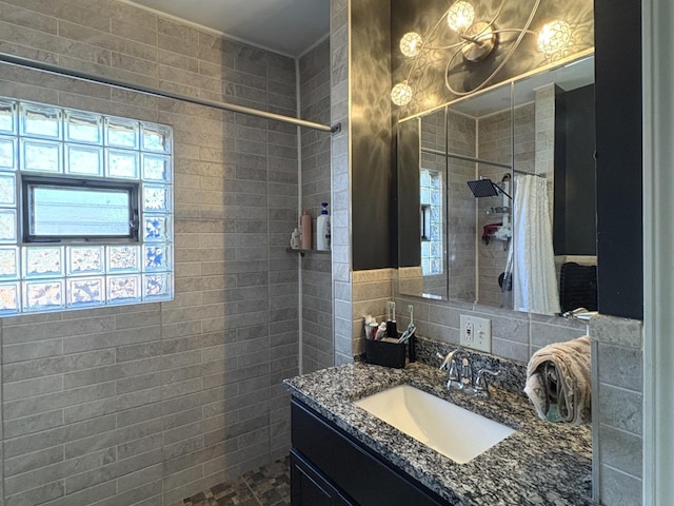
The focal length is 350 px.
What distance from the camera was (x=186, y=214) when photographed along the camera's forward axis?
78.6 inches

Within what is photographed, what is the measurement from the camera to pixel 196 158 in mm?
2021

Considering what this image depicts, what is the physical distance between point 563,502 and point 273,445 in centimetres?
195

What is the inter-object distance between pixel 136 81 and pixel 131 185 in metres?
0.54

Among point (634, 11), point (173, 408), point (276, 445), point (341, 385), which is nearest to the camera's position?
point (634, 11)

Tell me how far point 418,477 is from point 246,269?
1612mm

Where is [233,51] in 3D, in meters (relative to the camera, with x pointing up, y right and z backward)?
(1.23, -0.63, -2.12)

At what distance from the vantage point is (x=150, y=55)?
187cm

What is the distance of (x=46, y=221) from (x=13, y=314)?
449mm

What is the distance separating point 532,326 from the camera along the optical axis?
1.19 m

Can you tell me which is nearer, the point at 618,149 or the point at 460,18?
the point at 618,149

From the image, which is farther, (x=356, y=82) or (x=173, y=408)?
(x=173, y=408)

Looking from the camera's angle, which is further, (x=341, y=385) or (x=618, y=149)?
(x=341, y=385)

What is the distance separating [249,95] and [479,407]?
209 cm

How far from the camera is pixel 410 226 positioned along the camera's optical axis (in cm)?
162

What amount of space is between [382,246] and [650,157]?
1183mm

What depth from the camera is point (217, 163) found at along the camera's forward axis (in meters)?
2.09

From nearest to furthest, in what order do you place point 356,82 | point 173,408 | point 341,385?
point 341,385, point 356,82, point 173,408

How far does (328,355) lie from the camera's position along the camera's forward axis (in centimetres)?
218

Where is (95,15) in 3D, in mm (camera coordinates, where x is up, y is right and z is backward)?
(1179, -1200, -1731)

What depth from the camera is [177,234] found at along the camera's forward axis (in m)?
1.97

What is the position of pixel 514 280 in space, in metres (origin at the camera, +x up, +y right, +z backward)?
(-0.10, 0.63, -1.25)

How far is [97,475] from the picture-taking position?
1767 millimetres
